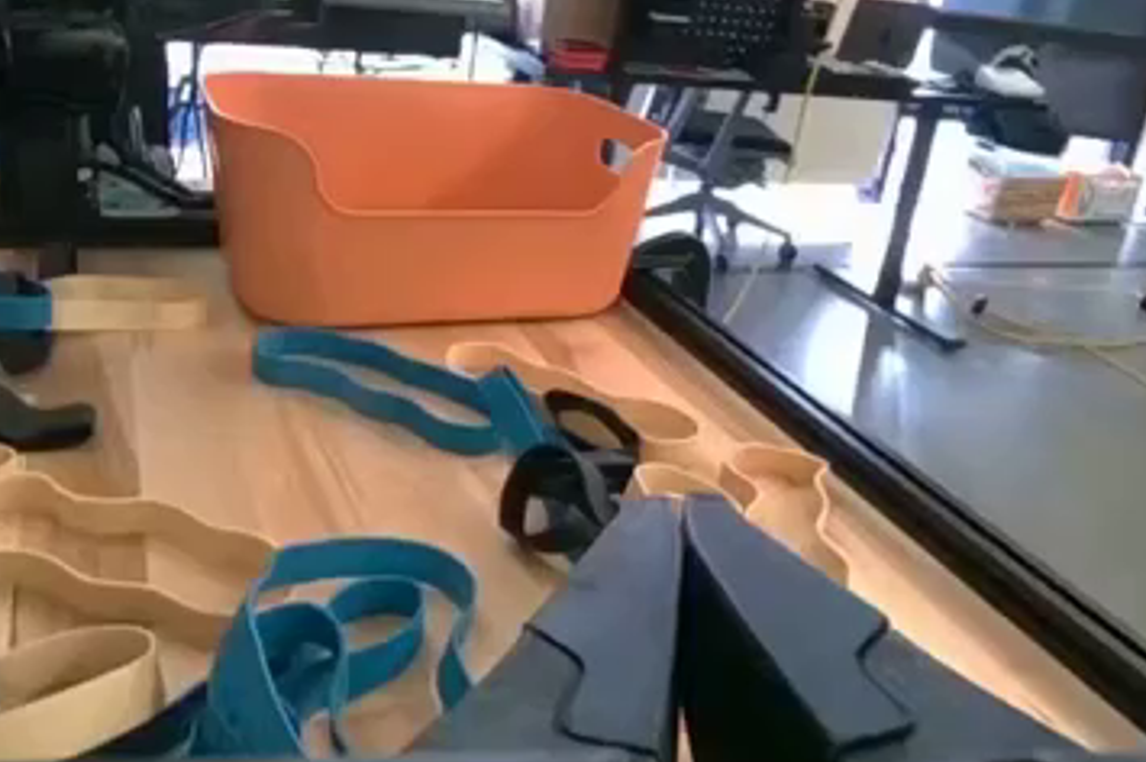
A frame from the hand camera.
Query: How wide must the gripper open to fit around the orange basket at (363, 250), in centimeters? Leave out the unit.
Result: 24.8
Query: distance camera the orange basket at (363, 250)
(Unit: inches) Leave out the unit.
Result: 23.1
